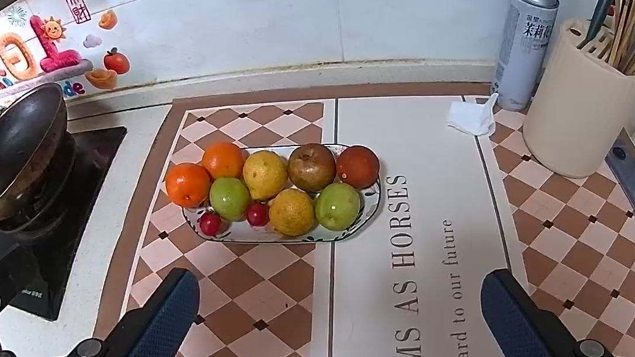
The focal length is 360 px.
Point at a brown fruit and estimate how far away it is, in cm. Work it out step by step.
Location: (311, 167)
Edges: (287, 168), (336, 168)
Apparent size = 336 - 287 = 49 px
Real size ≈ 6.3 cm
Distance = focal length · real size / apparent size = 360 · 6.3 / 49 = 46.3 cm
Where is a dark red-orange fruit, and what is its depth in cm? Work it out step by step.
Location: (357, 166)
Edges: (338, 156), (378, 176)
Apparent size = √((378 - 338)² + (176 - 156)²) = 45 px
Real size ≈ 5.7 cm
Distance = focal length · real size / apparent size = 360 · 5.7 / 45 = 45.6 cm
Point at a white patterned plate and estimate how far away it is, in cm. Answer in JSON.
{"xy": [368, 200], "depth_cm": 47.1}
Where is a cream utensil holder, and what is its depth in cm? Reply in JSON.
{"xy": [584, 101], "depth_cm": 38.9}
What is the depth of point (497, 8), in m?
0.52
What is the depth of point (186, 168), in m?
0.45
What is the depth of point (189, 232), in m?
0.48
